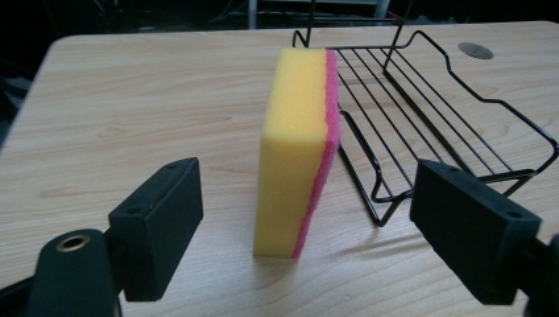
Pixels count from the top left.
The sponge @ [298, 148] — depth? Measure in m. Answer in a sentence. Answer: From the viewpoint of this photo, the sponge @ [298, 148] is 0.11 m away.
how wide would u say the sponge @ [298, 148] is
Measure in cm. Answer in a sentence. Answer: The width of the sponge @ [298, 148] is 3 cm.
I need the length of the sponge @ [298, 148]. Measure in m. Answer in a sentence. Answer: The estimate for the length of the sponge @ [298, 148] is 0.12 m.
